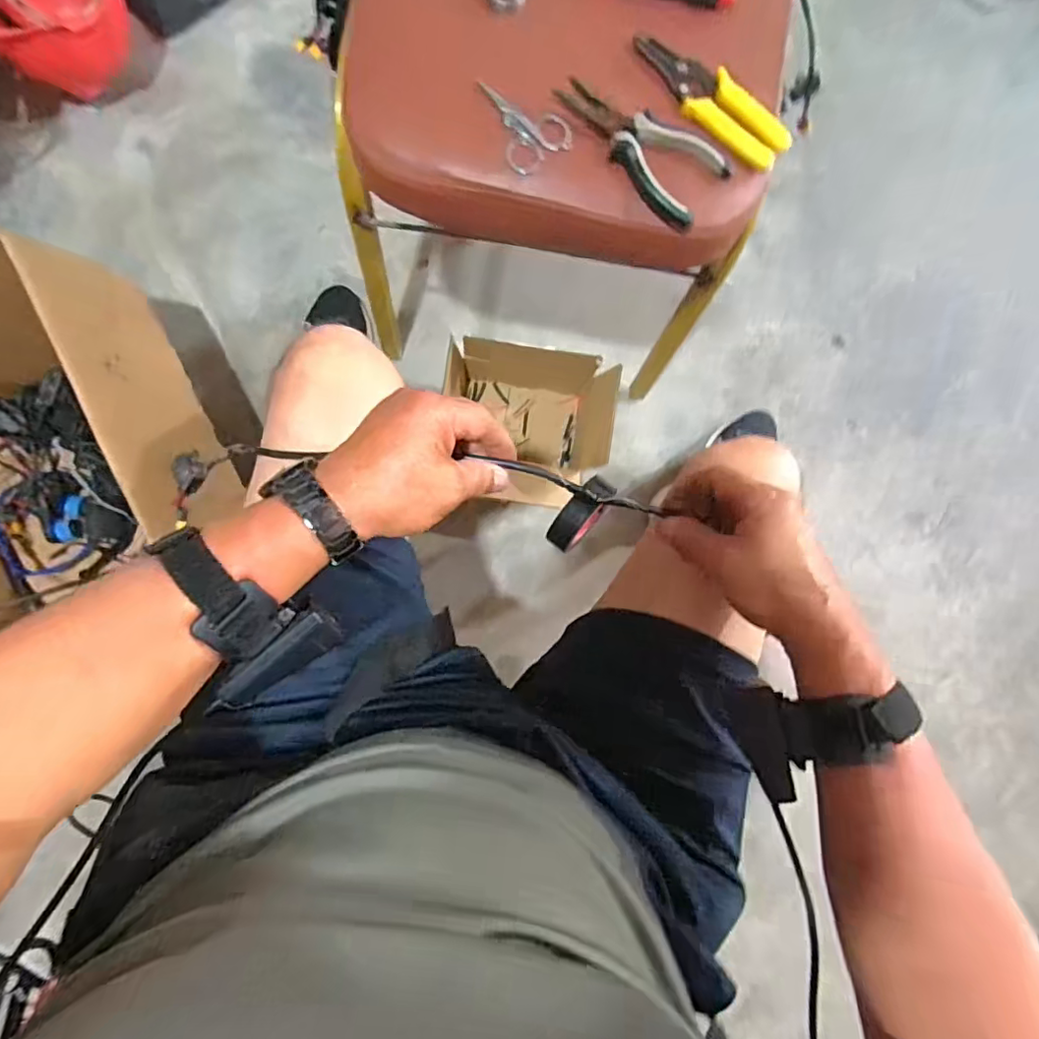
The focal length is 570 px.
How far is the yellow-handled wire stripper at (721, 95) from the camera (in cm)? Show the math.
Opposite edges: (634, 36), (773, 164)
Real span parallel to the image plane: about 16.1 cm
Span in pixels = sqrt((773 - 634)^2 + (164 - 36)^2) = 189 px
Depth = focal length * real span / span in pixels = 570 * 16.1 / 189 = 48.6 cm
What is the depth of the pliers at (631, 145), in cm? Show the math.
Opposite edges: (554, 90), (690, 228)
Real span parallel to the image plane: about 16.1 cm
Span in pixels = sqrt((690 - 554)^2 + (228 - 90)^2) = 194 px
Depth = focal length * real span / span in pixels = 570 * 16.1 / 194 = 47.3 cm
